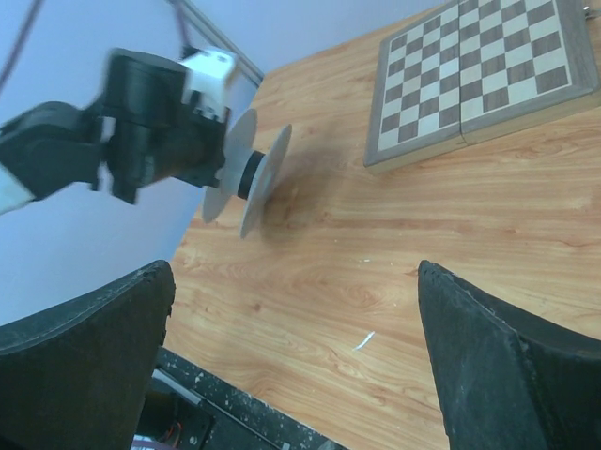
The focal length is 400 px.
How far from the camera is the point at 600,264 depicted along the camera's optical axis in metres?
0.345

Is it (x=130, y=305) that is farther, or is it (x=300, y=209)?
(x=300, y=209)

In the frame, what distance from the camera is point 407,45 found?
0.653 m

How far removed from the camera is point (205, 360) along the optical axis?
2.102 ft

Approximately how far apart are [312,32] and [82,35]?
0.464m

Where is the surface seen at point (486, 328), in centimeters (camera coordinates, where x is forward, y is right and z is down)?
(8.7, 4.1, 2.3)

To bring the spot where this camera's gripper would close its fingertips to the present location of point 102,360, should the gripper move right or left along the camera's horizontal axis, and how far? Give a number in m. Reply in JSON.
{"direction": "left", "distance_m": 0.046}

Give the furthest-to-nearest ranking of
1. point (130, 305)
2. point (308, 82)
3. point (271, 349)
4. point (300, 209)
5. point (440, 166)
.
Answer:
point (308, 82), point (300, 209), point (271, 349), point (440, 166), point (130, 305)

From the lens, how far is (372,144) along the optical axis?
0.588 meters

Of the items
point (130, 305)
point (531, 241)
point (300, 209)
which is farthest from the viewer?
point (300, 209)

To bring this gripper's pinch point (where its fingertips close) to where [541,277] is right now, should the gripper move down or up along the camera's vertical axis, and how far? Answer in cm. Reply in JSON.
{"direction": "down", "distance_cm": 3.2}

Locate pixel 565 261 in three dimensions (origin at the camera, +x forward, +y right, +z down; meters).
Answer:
(0.365, 0.245, 0.033)

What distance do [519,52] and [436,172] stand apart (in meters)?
0.178

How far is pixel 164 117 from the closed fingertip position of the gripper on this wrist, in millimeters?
266

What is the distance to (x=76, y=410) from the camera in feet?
0.293

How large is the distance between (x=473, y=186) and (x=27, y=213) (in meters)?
0.748

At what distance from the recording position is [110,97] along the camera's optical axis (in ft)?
1.119

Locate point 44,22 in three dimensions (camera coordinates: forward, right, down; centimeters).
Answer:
(74.8, -47.6, -37.8)

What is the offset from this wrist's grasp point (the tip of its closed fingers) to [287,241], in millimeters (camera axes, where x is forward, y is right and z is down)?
(502, -16, 9)

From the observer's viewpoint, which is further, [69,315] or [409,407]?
[409,407]

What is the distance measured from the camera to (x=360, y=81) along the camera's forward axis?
742mm

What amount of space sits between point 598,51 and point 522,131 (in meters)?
0.120

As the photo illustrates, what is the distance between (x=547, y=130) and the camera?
0.441 m

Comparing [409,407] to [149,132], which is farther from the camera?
[409,407]

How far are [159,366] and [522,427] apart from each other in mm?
751

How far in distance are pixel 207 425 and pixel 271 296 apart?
0.645 feet

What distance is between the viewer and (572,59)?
1.425ft
